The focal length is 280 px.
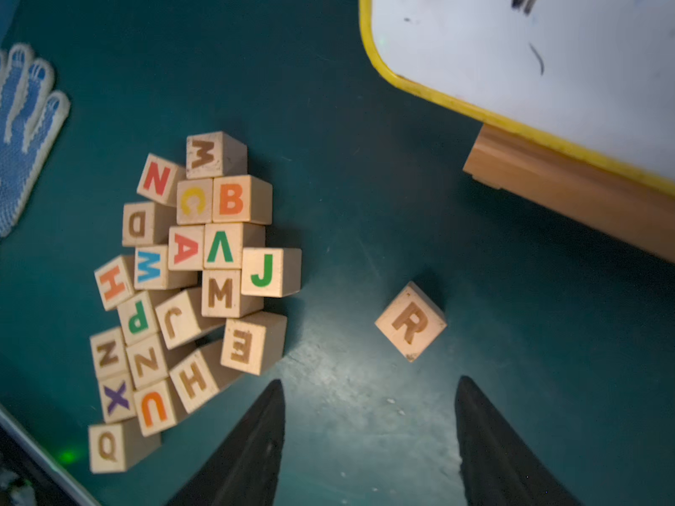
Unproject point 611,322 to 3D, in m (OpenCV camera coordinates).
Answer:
(0.166, 0.039, 0.159)

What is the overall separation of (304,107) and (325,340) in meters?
0.167

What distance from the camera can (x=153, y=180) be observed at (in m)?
0.223

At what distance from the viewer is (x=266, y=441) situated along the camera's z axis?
86 mm

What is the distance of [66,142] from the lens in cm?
29.4

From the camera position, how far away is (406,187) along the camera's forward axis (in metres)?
0.197

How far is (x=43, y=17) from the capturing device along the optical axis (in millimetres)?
311

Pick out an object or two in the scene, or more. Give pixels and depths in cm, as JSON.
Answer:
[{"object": "green mat", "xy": [353, 175], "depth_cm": 20.9}, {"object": "whiteboard", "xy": [615, 88], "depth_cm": 10.3}]

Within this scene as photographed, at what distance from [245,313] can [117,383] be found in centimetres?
11.1

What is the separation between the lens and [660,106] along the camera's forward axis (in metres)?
0.100

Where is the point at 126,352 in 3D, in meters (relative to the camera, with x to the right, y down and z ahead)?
(-0.152, 0.067, 0.223)

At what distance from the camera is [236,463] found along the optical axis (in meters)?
0.069

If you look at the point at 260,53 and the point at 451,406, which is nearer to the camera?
the point at 451,406

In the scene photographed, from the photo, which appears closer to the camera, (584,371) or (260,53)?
(584,371)

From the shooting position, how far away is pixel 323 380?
210mm

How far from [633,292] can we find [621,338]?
0.087 ft

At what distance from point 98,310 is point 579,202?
364 mm

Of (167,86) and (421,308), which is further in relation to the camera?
(167,86)
